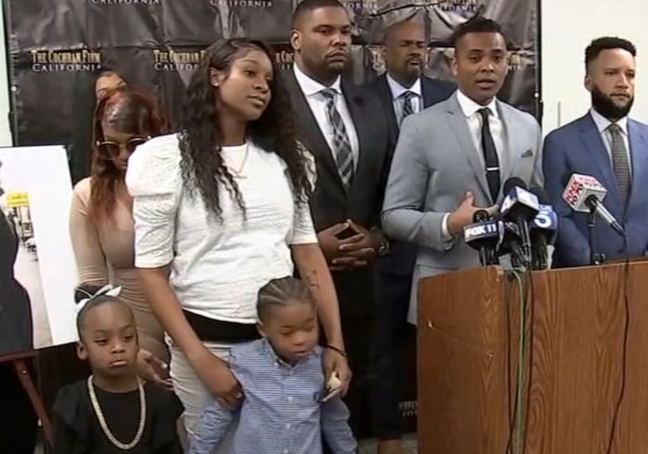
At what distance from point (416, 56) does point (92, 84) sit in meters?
1.30

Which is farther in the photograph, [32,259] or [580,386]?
[32,259]

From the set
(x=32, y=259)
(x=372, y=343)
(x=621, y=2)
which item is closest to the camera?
(x=32, y=259)

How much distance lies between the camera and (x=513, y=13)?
3.96 metres

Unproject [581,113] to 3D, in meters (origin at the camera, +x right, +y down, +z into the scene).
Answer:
(1.30, -0.57, 4.36)

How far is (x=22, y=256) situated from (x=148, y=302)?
726 millimetres

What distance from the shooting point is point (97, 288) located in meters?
2.46

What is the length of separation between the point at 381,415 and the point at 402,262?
2.17 feet

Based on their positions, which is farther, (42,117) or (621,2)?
(621,2)

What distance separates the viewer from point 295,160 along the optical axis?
200cm

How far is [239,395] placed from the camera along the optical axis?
1877 mm

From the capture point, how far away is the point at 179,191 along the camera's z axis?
72.6 inches

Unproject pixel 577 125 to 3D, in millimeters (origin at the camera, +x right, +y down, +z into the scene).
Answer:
(811, -325, 2763)

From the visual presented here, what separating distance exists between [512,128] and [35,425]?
1.73 meters

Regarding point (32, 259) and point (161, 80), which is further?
point (161, 80)

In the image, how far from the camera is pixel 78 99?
3.37m

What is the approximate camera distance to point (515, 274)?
1813mm

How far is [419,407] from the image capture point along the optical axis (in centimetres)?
224

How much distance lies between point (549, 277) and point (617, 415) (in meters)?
0.39

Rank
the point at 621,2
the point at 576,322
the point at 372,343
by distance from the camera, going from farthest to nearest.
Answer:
1. the point at 621,2
2. the point at 372,343
3. the point at 576,322

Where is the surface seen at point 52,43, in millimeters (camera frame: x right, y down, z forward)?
(-1050, -707, 3330)

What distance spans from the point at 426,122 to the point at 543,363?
0.92 metres

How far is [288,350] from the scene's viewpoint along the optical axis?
6.09 ft
